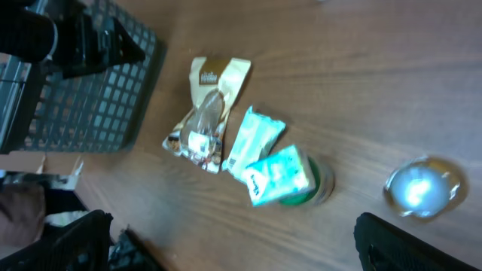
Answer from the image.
<question>If both were the same real size, which would look bigger in the photo: the teal packet @ [279, 178] or the Pantree pouch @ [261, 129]?</question>
<answer>the teal packet</answer>
<question>Starting at the camera, which would the arm touch after the longer straight move, the teal packet @ [279, 178] or the Pantree pouch?</question>
<answer>the Pantree pouch</answer>
